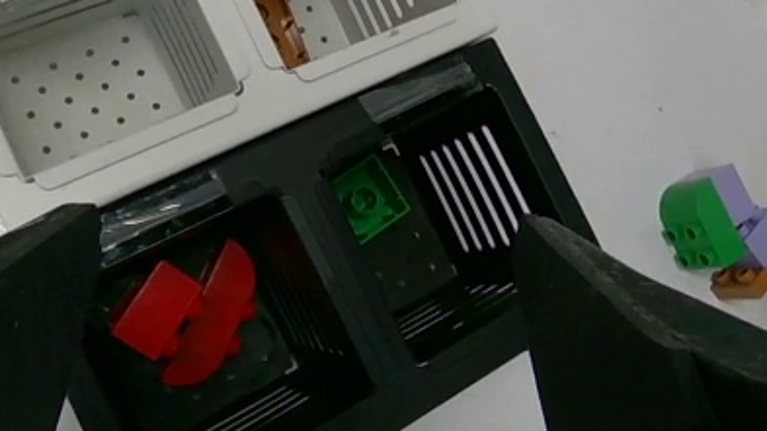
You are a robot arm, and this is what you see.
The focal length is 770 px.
Distance the end effector must still advance to draw level with the white two-compartment box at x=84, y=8? 0.171 m
Distance the end effector must still advance to draw level with the green lego at x=699, y=231? 0.151 m
Distance the end effector must still advance to draw level with the brown lego at x=730, y=281? 0.136 m
Quick one: lateral offset from the jaws to the brown lego at x=730, y=281? right: 0.234 m
